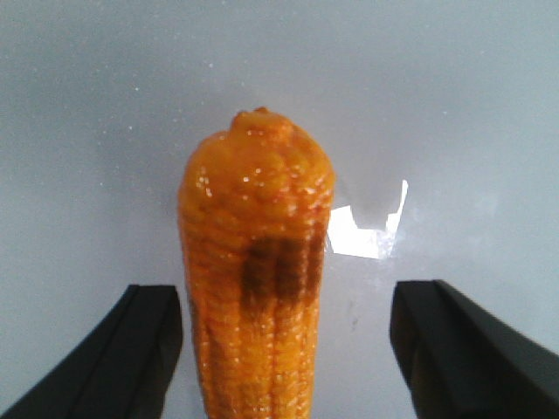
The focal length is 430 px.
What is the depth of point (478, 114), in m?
0.144
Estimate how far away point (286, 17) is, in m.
0.135
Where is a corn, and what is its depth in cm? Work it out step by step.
Pixel: (255, 192)
Edge pixels: (184, 263), (321, 263)
Apparent span = 321 - 184 = 137 px
Real span: about 3.8 cm
Depth = focal length * real span / apparent span = 430 * 3.8 / 137 = 11.9 cm
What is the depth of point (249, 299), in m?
0.116
